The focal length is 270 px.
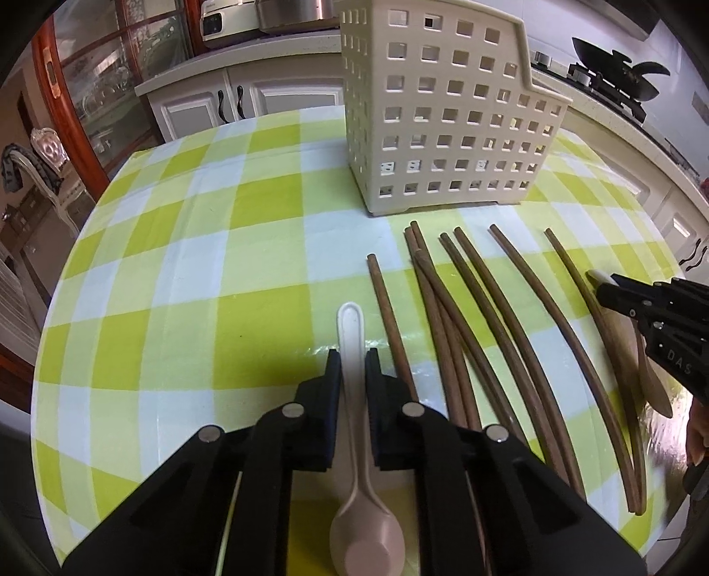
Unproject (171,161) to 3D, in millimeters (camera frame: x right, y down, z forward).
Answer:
(-224, -159, 253)

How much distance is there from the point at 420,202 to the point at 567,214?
16.0 cm

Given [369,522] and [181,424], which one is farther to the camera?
[181,424]

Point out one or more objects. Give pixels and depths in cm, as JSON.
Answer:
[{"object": "green checked tablecloth", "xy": [177, 274], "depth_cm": 16.2}, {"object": "pale spoon", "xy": [355, 354], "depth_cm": 13.3}]

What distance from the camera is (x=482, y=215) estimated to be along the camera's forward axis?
0.614 feet

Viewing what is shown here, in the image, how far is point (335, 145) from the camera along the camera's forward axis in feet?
0.79

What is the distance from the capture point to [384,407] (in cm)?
8.1

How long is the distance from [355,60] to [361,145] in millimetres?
56

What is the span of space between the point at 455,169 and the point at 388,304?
0.10m

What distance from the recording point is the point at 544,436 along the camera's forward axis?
0.10 metres

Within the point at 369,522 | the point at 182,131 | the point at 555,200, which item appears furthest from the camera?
the point at 182,131

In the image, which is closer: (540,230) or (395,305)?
(395,305)

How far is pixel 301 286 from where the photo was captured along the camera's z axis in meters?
0.15

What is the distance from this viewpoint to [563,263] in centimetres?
16.4

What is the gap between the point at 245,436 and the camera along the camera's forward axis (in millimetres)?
69

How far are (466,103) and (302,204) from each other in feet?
0.43

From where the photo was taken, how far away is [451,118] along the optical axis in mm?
124

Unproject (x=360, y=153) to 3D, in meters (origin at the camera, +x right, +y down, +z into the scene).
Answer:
(0.005, -0.090, 0.163)
